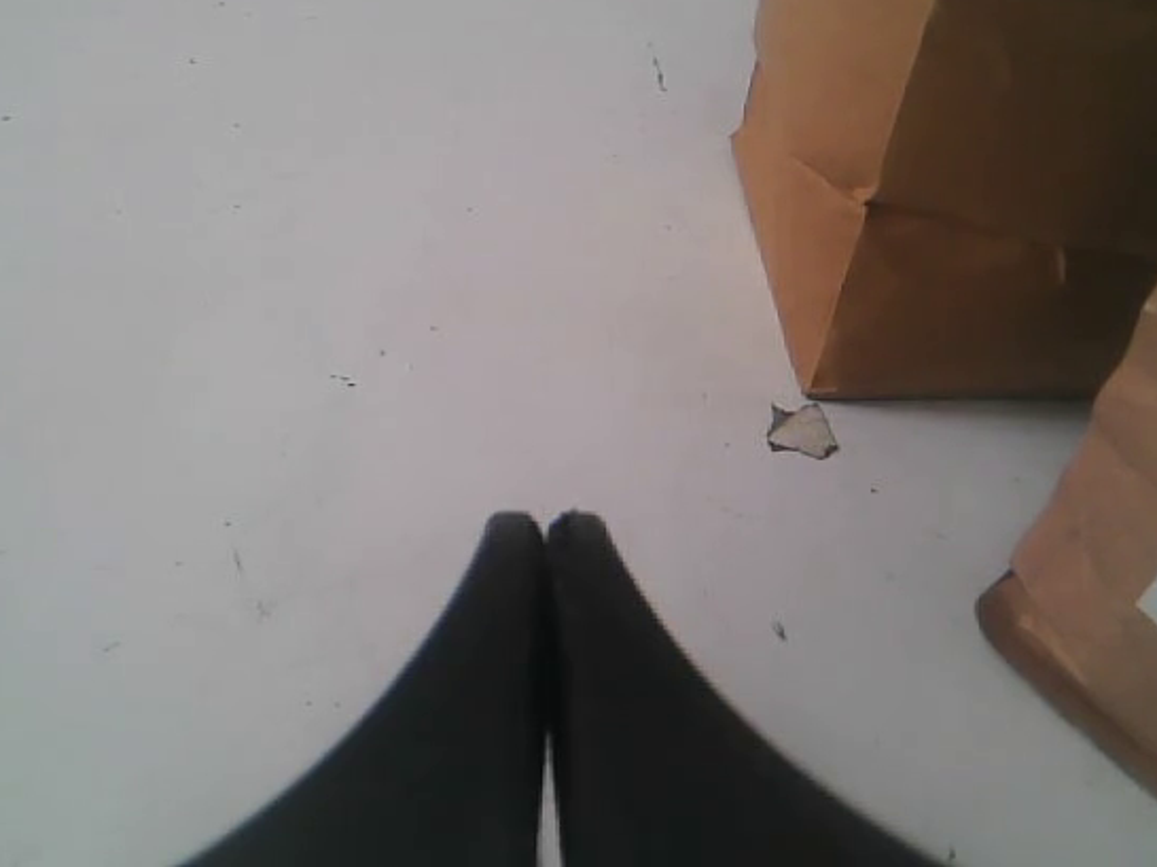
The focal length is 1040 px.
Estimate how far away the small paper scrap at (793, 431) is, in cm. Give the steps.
True size ≈ 1.9 cm
Edge pixels: (768, 431), (831, 431)
Size in the image = 831 - 768 = 63 px
Depth = focal length × true size / size in the image = 1040 × 1.9 / 63 = 31.4 cm
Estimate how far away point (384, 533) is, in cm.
28.1
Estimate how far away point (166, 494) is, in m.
0.29
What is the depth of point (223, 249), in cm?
37.2
